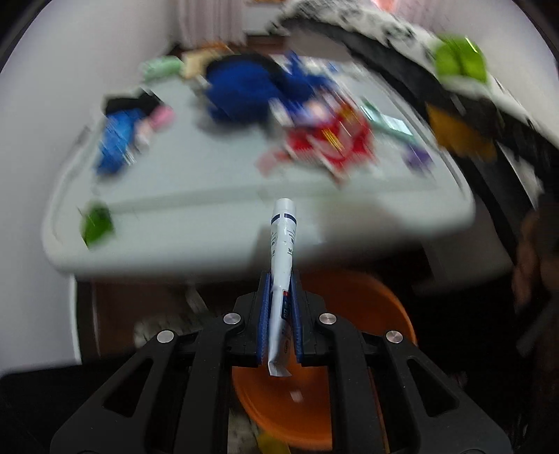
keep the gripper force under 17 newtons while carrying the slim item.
Input: At what distance from the camera does the tube near <283, 251> appear? Roughly is fine. Answer in a sentence.
Output: The scene depth at the tube near <283, 251> is 12 centimetres.
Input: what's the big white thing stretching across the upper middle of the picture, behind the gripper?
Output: a white table
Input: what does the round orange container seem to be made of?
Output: it looks like it's made of plastic.
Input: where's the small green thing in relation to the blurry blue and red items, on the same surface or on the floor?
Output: on the same surface
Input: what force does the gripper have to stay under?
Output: it has to stay under 17 newtons.
